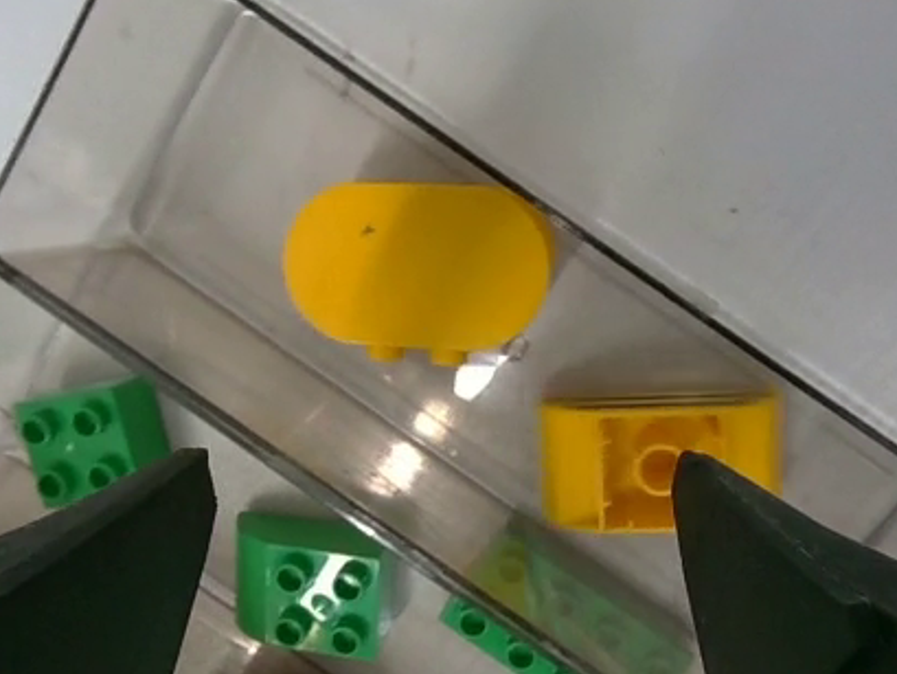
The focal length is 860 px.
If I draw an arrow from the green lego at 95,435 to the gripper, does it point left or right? right
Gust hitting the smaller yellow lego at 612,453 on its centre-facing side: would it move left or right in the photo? right
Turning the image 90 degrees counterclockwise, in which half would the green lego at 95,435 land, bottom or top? bottom
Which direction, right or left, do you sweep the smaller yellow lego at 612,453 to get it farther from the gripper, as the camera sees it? right
